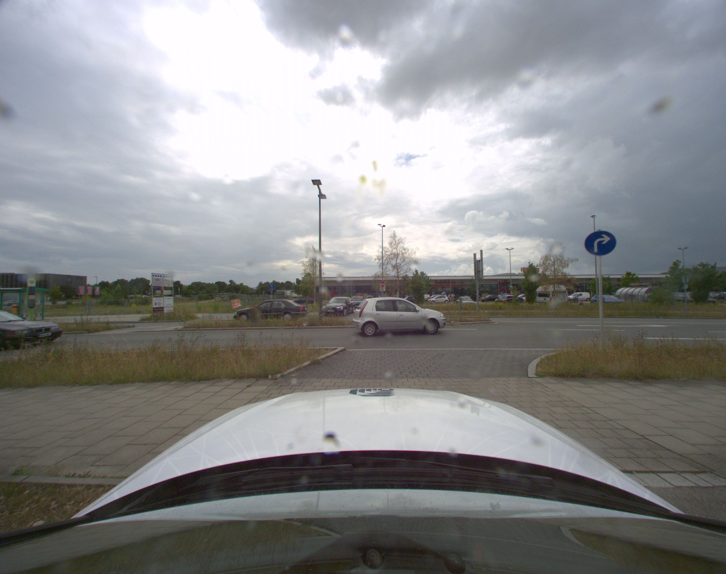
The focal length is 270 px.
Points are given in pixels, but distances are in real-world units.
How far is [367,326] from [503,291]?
67057 millimetres

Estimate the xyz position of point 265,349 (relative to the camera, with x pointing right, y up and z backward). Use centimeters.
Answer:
(-262, -162, -692)

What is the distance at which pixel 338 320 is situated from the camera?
45.3 feet

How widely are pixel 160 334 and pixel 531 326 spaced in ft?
55.1

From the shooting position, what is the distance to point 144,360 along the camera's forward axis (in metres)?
5.93

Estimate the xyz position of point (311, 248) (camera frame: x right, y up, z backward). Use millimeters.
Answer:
(-5994, 3929, -29029)

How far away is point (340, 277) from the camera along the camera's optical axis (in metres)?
68.3

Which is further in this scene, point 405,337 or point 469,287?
point 469,287

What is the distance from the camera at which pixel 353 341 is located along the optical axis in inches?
371

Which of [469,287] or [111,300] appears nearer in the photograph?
[469,287]

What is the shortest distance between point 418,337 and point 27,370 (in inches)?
387

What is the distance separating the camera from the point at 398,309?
10535mm

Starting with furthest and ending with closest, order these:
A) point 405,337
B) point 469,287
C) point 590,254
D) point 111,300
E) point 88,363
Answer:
point 111,300
point 469,287
point 405,337
point 590,254
point 88,363

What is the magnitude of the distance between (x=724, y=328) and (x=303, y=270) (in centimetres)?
2867

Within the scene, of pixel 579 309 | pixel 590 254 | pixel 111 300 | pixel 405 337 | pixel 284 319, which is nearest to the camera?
pixel 590 254

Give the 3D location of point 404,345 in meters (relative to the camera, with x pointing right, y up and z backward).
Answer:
(1.15, -1.86, -8.54)

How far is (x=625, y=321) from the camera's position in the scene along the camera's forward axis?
1531 cm

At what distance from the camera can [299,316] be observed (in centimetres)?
1392

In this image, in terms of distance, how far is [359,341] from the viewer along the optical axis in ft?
30.8

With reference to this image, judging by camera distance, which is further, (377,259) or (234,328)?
(377,259)

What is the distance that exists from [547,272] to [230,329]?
88.8ft

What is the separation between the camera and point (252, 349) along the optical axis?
7536mm

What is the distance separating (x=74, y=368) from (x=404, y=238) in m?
25.8
